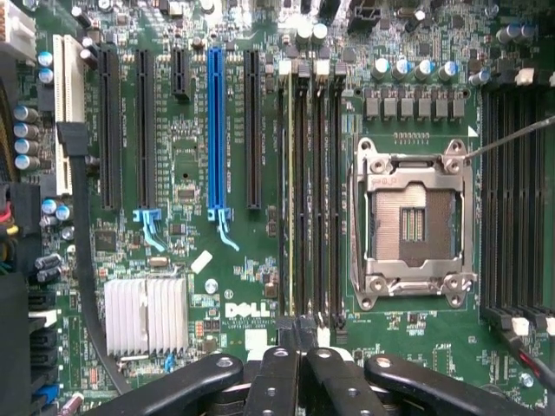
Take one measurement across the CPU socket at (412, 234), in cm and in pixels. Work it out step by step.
Actual size: about 8.4 cm
Endpoints: (411, 155), (413, 296)
Size in the image = sqrt((413 - 411)^2 + (296 - 155)^2) = 141 px
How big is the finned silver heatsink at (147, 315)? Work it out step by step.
Actual size: about 4.4 cm
Endpoints: (106, 317), (186, 314)
Size in the image = sqrt((186 - 106)^2 + (317 - 314)^2) = 80 px
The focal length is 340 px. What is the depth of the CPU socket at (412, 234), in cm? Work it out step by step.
Distance from the camera = focal length * actual size / size in the image = 340 * 8.4 / 141 = 20.3 cm
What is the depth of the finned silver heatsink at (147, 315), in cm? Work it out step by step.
Distance from the camera = focal length * actual size / size in the image = 340 * 4.4 / 80 = 18.7 cm
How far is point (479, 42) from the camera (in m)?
0.206
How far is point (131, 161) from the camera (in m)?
0.198
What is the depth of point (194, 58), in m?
0.198
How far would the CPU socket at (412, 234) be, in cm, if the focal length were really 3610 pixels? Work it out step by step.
Distance from the camera = focal length * actual size / size in the image = 3610 * 8.4 / 141 = 215.1 cm
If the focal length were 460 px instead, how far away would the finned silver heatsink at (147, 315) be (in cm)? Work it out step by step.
Distance from the camera = focal length * actual size / size in the image = 460 * 4.4 / 80 = 25.3 cm
